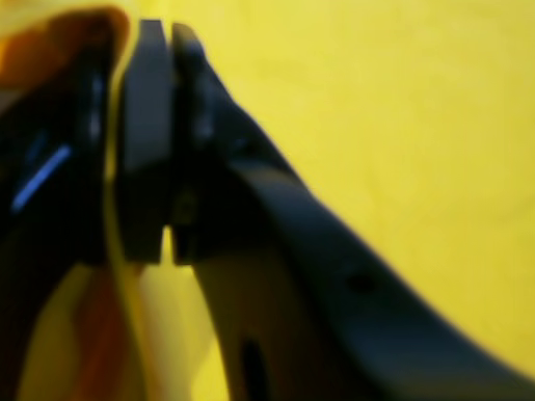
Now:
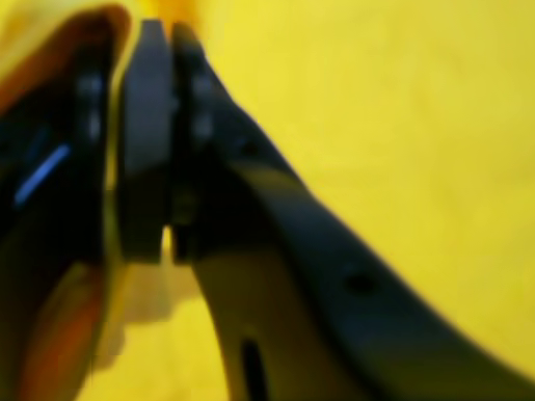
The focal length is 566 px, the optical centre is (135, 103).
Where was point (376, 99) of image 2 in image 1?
[530, 281]
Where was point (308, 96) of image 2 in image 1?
[470, 267]
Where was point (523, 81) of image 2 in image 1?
out of view
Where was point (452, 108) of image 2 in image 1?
out of view
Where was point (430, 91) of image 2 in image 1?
out of view
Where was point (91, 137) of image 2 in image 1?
on the gripper
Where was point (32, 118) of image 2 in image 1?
on the gripper
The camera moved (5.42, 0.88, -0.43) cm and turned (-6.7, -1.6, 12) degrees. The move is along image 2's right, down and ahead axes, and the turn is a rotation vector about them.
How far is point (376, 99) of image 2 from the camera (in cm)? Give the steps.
Match in image 1: (530, 281)
Lens distortion: small
Without the rotation = (530, 281) rotated by (6.7, 1.6, -12) degrees = (567, 127)
Parallax in x = 567 - 376 = 191 px
Pixels from centre = 567 - 135 = 432 px
Depth = (focal length * move right - pixels from centre * move ahead) / parallax = (566 * 5.42 - 432 * (-0.43)) / 191 = (3067.72 - (-185.76)) / 191 = 3253.48 / 191 = 17.0 cm
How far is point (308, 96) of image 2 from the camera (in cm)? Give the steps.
Match in image 1: (470, 267)
Lens distortion: small
Without the rotation = (470, 267) rotated by (6.7, 1.6, -12) degrees = (505, 126)
Parallax in x = 505 - 308 = 197 px
Pixels from centre = 505 - 135 = 370 px
Depth = (focal length * move right - pixels from centre * move ahead) / parallax = (566 * 5.42 - 370 * (-0.43)) / 197 = (3067.72 - (-159.1)) / 197 = 3226.82 / 197 = 16.4 cm
